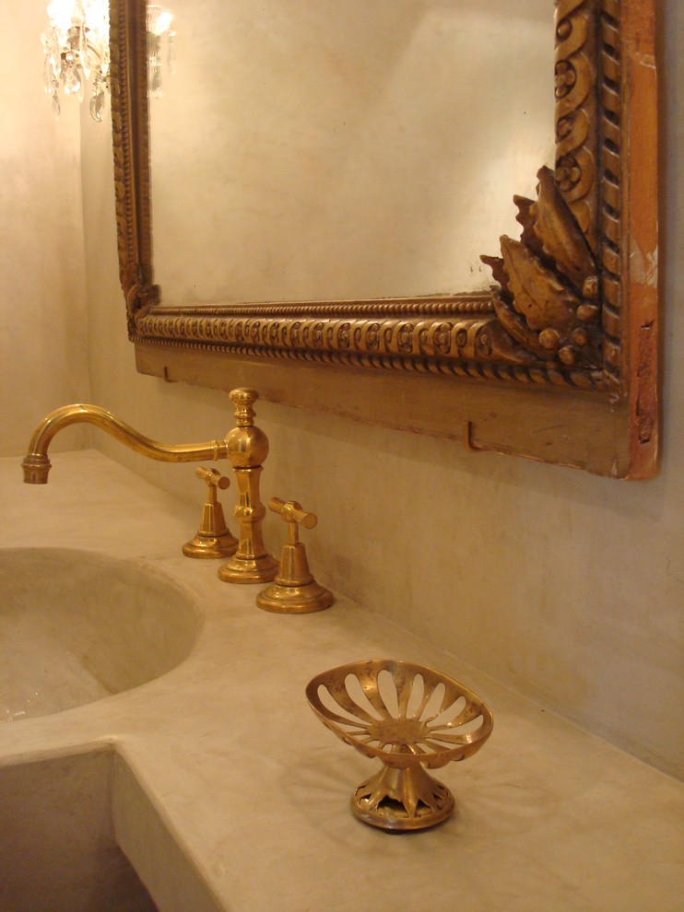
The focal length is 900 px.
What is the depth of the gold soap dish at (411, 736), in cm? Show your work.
Opposite edges: (315, 715), (492, 716)
Physical span ≈ 10.2 cm
Apparent span = sqrt((492 - 315)^2 + (716 - 715)^2) = 177 px
Distance = focal length * physical span / apparent span = 900 * 10.2 / 177 = 51.9 cm
